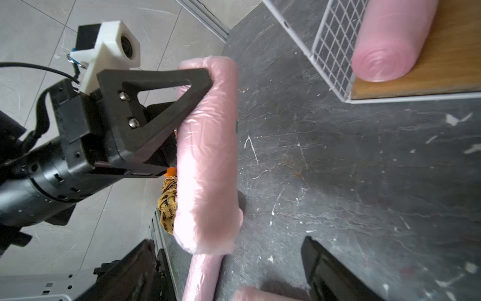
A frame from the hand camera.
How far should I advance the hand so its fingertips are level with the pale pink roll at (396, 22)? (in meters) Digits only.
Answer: 0.092
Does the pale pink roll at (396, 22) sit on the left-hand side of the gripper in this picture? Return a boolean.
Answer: False
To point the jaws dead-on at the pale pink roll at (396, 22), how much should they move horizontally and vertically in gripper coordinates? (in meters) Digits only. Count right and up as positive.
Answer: (0.123, 0.112)
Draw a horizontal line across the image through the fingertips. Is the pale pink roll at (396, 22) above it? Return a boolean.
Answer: True
